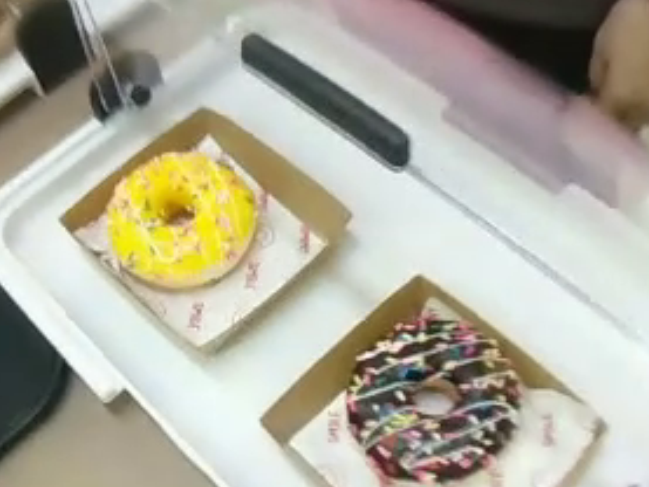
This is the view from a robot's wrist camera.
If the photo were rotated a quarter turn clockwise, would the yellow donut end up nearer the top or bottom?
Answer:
Top
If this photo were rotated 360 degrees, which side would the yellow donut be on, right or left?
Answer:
Left
